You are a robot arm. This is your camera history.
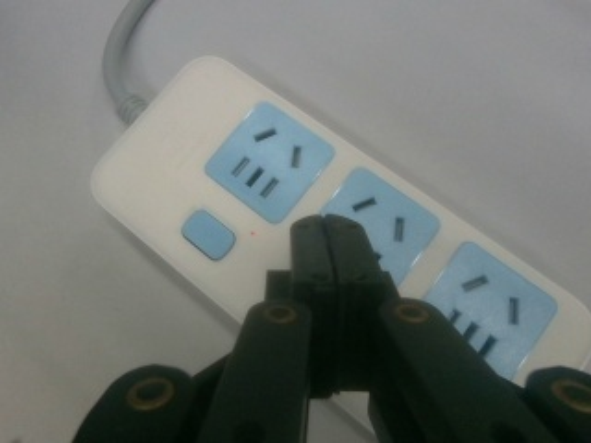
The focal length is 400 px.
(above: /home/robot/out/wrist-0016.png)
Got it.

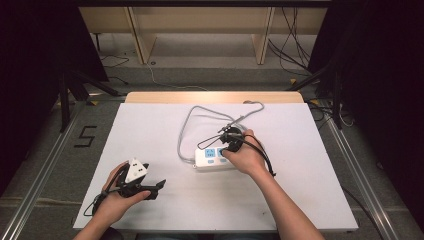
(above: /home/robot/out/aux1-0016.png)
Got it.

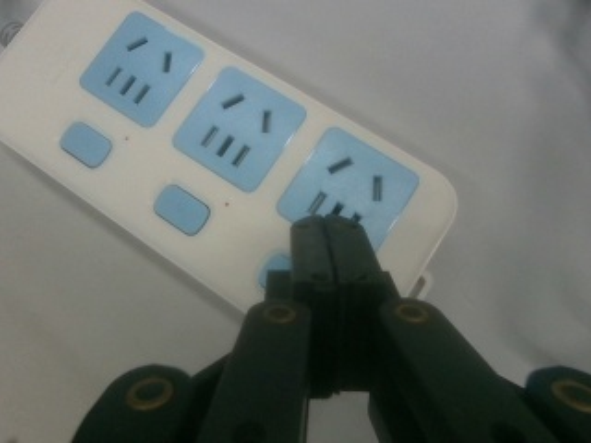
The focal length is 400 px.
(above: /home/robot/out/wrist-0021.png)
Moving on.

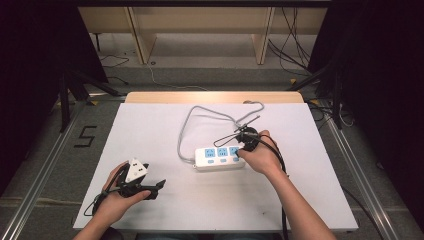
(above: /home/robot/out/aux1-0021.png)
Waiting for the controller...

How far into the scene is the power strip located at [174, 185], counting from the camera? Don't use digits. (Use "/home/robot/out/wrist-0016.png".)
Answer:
Fourteen centimetres.
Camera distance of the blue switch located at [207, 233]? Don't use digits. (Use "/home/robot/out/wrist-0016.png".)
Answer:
Thirteen centimetres.
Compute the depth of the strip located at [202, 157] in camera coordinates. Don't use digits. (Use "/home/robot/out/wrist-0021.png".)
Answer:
Thirteen centimetres.
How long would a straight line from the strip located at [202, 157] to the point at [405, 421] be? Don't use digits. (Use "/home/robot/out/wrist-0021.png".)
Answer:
Ten centimetres.
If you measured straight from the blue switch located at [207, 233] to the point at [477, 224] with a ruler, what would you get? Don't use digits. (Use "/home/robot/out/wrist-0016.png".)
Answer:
Ten centimetres.
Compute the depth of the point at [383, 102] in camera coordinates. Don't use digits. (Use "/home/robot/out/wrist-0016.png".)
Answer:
Seventeen centimetres.
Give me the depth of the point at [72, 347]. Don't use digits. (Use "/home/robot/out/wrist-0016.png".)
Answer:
Sixteen centimetres.
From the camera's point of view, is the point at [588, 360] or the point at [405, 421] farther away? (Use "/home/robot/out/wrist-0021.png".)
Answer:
The point at [588, 360].
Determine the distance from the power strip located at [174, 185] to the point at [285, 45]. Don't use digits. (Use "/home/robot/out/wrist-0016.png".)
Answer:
Nine centimetres.
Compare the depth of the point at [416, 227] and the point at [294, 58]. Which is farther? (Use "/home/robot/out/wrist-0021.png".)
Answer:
The point at [294, 58].
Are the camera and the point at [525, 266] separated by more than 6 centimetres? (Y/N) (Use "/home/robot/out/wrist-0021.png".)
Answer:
Y.
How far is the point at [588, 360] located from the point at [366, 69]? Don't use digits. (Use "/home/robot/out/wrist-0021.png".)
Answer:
Fourteen centimetres.
